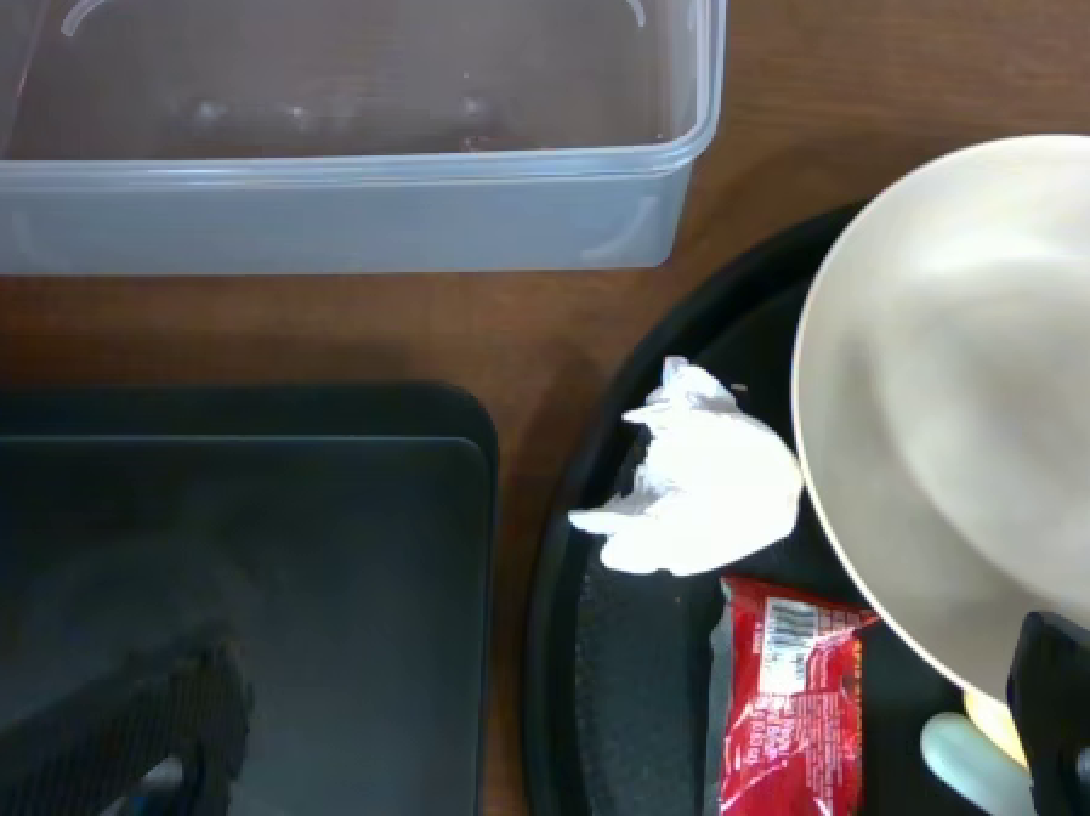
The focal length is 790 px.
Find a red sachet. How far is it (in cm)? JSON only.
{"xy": [787, 647], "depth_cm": 26.2}
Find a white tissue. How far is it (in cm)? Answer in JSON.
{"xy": [712, 503], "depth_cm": 25.9}
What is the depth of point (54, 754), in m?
0.06
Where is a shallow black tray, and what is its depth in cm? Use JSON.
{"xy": [91, 520], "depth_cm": 29.4}
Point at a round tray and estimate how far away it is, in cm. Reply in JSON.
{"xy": [615, 686], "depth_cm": 27.3}
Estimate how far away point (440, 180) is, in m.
0.24
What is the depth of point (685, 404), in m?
0.26
